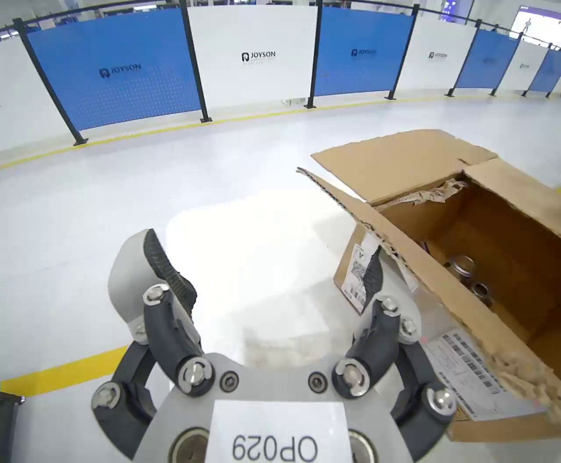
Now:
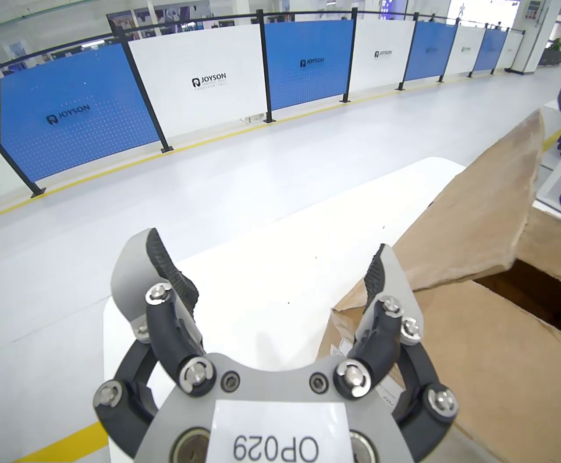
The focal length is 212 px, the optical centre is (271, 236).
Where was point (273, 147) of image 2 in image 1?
[310, 133]
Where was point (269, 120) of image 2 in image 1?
[310, 105]
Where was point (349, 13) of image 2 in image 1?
[410, 9]
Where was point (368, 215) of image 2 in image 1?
hidden
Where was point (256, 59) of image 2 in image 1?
[307, 42]
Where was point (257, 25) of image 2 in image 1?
[314, 8]
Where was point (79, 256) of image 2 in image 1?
[114, 204]
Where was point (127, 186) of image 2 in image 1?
[165, 149]
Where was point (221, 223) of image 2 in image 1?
[250, 196]
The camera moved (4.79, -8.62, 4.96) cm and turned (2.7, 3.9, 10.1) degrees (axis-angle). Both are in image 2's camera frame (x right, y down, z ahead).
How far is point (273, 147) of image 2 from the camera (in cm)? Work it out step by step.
In image 1: (310, 133)
Lens distortion: small
Corrected for the turn = (310, 133) rotated by (-2.7, -3.9, -10.1) degrees = (277, 142)
Parallax in y = 142 - 147 = -5 px, too small to triangulate
Depth ≈ 229.4 cm
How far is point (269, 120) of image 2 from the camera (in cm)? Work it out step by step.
In image 1: (310, 105)
Lens distortion: small
Corrected for the turn = (310, 105) rotated by (-2.7, -3.9, -10.1) degrees = (273, 116)
Parallax in x = 273 - 269 = 4 px, too small to triangulate
Depth ≈ 282.7 cm
